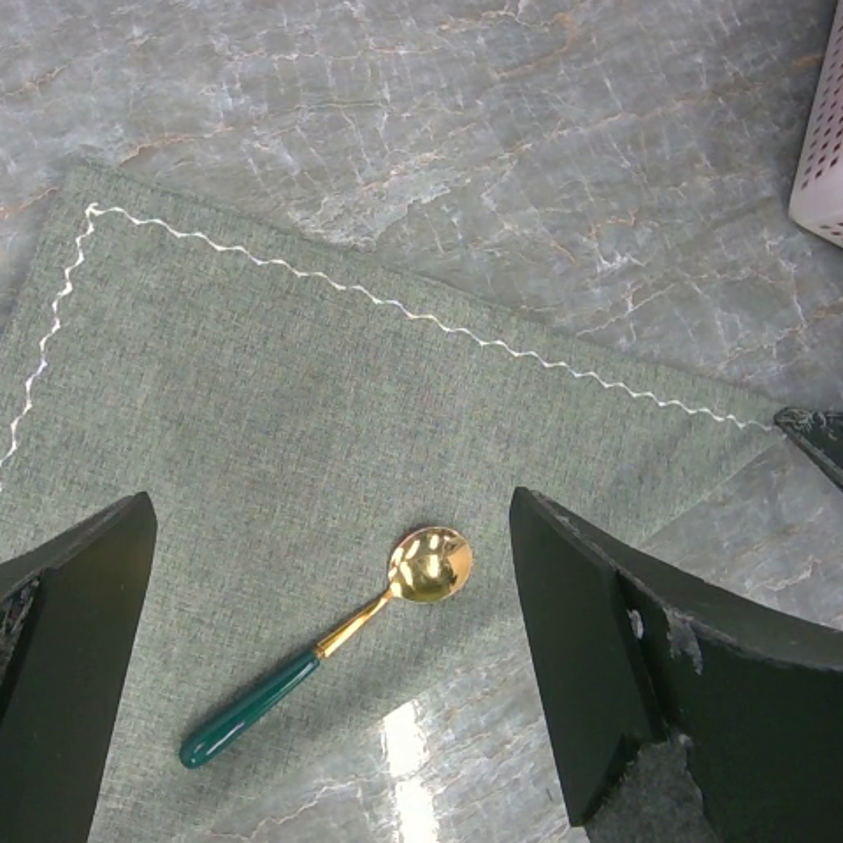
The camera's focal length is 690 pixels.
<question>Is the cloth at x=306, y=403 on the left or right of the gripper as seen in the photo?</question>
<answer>The lateral correction needed for the cloth at x=306, y=403 is to the left.</answer>
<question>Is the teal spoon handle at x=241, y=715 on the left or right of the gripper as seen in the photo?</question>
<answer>The lateral correction needed for the teal spoon handle at x=241, y=715 is to the left.</answer>
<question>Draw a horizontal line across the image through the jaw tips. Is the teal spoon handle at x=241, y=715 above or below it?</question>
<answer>The teal spoon handle at x=241, y=715 appears below the jaw tips in the image.</answer>
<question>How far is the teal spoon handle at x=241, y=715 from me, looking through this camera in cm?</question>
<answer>In camera coordinates, the teal spoon handle at x=241, y=715 has a depth of 35.0 centimeters.</answer>
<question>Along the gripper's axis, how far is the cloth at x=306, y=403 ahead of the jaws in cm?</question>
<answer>Projected onto the approach axis, the distance from the fingertips to the cloth at x=306, y=403 comes to 17.2 centimeters.</answer>
